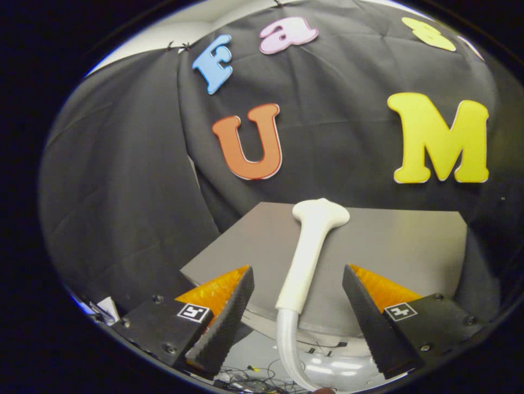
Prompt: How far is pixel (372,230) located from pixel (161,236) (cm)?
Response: 72.0

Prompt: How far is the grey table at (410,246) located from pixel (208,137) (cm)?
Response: 72.2

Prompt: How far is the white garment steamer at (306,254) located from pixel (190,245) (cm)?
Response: 66.0

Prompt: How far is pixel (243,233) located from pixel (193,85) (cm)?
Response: 69.7

